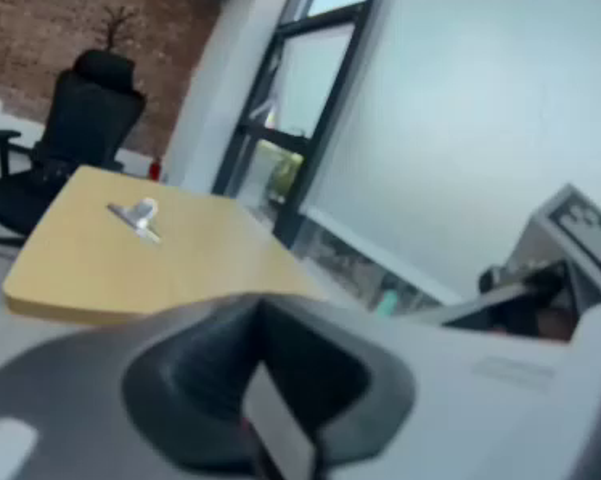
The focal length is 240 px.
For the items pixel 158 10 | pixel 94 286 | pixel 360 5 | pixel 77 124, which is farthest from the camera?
pixel 158 10

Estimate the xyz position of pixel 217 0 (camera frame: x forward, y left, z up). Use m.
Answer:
(1.810, 0.878, 2.744)

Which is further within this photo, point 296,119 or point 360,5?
point 296,119

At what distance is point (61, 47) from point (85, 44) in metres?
0.264

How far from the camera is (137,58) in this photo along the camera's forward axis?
1.707m

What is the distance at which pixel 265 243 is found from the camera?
2.437 ft

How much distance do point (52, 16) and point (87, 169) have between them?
8.277 feet

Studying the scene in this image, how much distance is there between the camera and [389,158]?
1.024m

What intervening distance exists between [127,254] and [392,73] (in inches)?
50.15

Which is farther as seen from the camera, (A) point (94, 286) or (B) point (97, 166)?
(B) point (97, 166)

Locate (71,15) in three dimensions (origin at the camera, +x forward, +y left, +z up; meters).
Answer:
(1.028, 2.223, 2.085)

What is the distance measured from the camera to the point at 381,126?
3.400ft

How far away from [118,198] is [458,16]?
151.2cm

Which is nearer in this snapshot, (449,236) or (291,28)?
(449,236)

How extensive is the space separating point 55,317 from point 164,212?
1.402 ft

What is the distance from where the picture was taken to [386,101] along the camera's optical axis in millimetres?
1011

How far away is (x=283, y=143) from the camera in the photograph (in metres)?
1.359

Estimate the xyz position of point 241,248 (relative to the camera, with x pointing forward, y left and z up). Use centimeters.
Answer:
(64.5, 15.5, -2.5)

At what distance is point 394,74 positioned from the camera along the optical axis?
3.168 ft

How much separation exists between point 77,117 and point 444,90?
5.722 ft

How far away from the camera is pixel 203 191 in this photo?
6.147 ft

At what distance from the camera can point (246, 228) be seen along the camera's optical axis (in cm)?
77.9

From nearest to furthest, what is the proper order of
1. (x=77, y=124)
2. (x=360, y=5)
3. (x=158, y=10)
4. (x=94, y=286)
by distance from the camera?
(x=94, y=286), (x=77, y=124), (x=360, y=5), (x=158, y=10)
